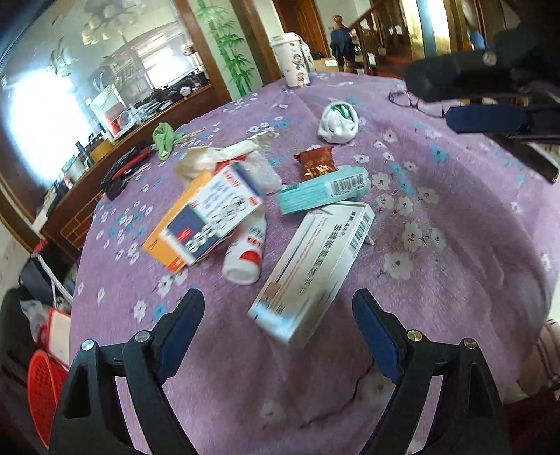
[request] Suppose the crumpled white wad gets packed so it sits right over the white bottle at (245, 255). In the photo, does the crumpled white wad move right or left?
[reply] Left
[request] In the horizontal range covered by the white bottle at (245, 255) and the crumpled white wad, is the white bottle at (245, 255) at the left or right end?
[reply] Left
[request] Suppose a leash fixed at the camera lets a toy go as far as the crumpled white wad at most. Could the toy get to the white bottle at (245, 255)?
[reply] Yes
